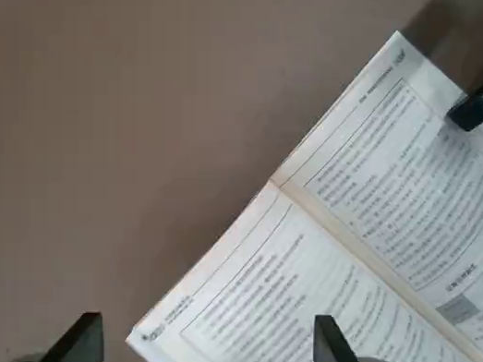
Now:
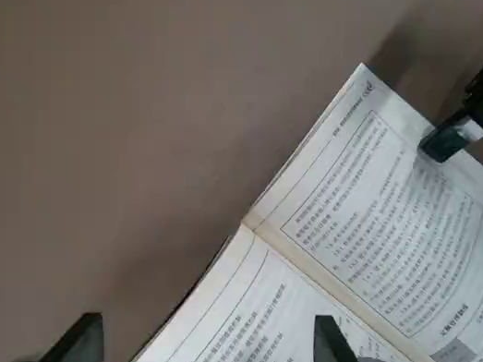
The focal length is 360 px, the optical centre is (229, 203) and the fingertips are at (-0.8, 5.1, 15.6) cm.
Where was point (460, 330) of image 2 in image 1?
[466, 287]
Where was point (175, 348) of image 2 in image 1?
[206, 279]
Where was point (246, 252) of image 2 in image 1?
[270, 205]
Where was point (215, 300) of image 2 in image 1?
[241, 243]
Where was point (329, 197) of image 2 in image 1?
[350, 159]
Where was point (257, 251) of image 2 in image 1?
[280, 205]
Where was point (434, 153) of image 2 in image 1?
[461, 122]
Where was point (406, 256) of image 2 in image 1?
[420, 217]
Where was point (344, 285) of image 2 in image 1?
[358, 239]
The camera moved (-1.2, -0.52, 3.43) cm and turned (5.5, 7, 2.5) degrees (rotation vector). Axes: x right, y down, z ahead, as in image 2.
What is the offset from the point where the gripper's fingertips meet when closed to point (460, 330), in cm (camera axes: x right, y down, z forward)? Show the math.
In image 1: (466, 287)
Lens distortion: small
With the camera's turn undone = (466, 287) rotated by (-5.5, -7, -2.5) degrees = (416, 308)
Shift in x = 416 − 460 = -44 px
Pixels from centre = 416 − 229 = 187 px
Depth = (focal length × move right − pixels from centre × move ahead) / shift = (360 × (-1.2) − 187 × 3.43) / (-44) = (-432 − 641.41) / (-44) = -1073.41 / (-44) = 24.4 cm
Right of the camera ≈ 15.9 cm
Down from the camera ≈ 8.7 cm
Offset = (right, down, depth) − fingertips = (15.9, 8.7, 24.4) − (-0.8, 5.1, 15.6) = (16.7, 3.6, 8.8) cm
Between the fingers? no
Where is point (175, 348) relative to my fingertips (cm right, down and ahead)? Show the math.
In image 1: (206, 279)
Lens distortion: small
With the camera's turn undone = (206, 279) rotated by (-5.5, -7, -2.5) degrees = (164, 319)
Shift in y = 319 − 348 = -29 px
Pixels from centre = 319 − 203 = 116 px
Depth = (focal length × move down − pixels from centre × move ahead) / shift = (360 × (-0.52) − 116 × 3.43) / (-29) = (-187.2 − 397.88) / (-29) = -585.08 / (-29) = 20.2 cm
Right of the camera = (x − centre x) × depth / focal length = (175 − 229) × 20.2 / 360 = -3.0 cm
Down from the camera = (y − centre y) × depth / focal length = (348 − 203) × 20.2 / 360 = 8.1 cm
Offset = (right, down, depth) − fingertips = (-3.0, 8.1, 20.2) − (-0.8, 5.1, 15.6) = (-2.2, 3.0, 4.6) cm
Between the fingers? no
